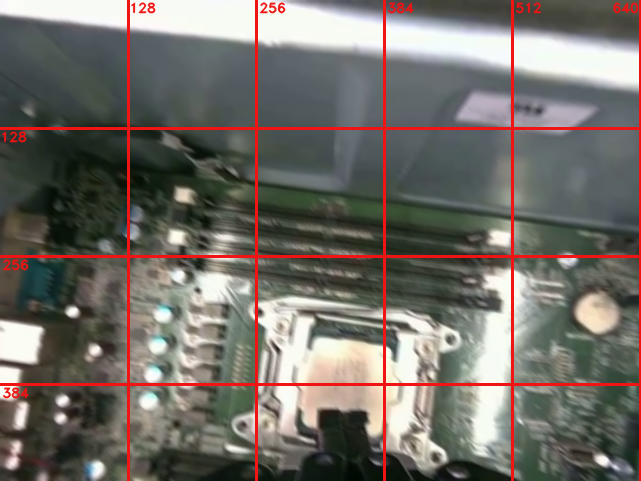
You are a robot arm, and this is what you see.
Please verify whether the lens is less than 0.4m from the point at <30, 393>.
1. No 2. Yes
2. Yes
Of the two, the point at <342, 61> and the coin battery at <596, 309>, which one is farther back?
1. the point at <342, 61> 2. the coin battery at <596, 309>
2. the coin battery at <596, 309>
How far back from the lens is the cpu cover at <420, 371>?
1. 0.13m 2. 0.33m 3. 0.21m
3. 0.21m
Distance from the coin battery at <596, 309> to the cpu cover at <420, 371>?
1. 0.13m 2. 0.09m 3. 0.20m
2. 0.09m
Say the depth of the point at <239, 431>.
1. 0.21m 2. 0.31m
1. 0.21m
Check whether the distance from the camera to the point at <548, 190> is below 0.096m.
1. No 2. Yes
1. No
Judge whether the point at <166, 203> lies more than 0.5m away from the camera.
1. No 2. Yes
1. No
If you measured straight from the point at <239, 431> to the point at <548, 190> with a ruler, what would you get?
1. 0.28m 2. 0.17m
2. 0.17m
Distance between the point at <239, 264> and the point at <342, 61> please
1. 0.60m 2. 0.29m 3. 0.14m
3. 0.14m
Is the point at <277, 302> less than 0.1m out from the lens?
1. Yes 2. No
2. No
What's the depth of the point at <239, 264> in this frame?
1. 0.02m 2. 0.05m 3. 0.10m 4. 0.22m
4. 0.22m
